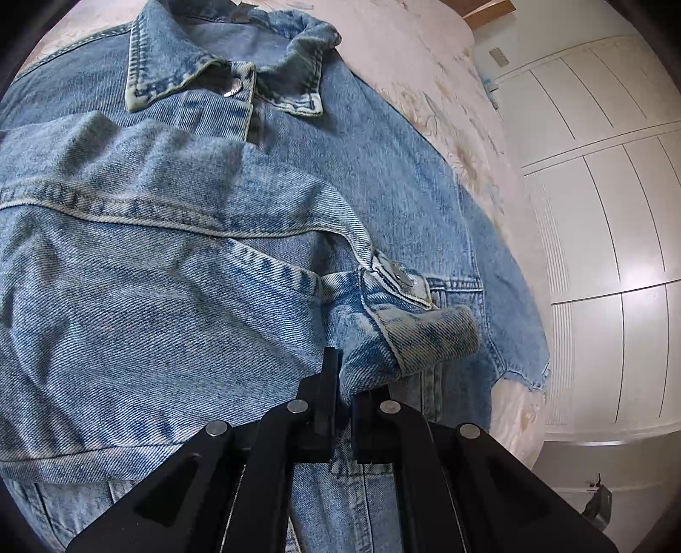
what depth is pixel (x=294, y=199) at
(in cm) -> 12.6 centimetres
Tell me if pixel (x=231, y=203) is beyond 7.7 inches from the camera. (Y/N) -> N
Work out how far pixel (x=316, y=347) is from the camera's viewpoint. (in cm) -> 12.5 centimetres
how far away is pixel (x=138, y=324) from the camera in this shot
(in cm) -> 8.7 centimetres
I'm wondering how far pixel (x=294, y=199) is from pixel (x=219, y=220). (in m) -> 0.040 metres
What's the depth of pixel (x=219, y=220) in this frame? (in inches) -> 4.2 inches
